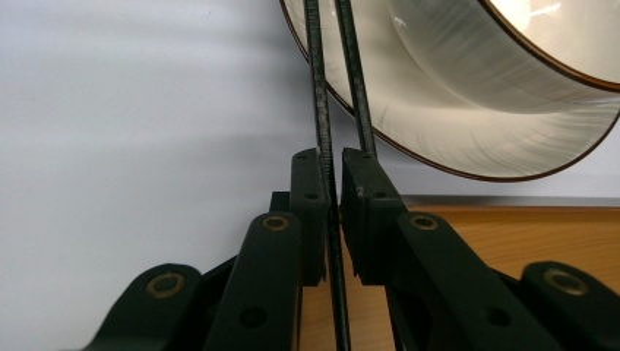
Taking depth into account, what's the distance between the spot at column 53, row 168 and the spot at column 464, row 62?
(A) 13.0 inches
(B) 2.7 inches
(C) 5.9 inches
C
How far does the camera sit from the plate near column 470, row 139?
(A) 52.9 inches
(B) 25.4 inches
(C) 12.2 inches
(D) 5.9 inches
D
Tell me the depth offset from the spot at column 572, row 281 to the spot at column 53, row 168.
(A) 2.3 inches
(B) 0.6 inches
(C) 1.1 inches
A
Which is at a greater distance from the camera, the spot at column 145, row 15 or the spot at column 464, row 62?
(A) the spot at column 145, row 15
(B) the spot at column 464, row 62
A
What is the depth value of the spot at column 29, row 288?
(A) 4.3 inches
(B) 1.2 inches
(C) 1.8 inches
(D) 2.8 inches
A
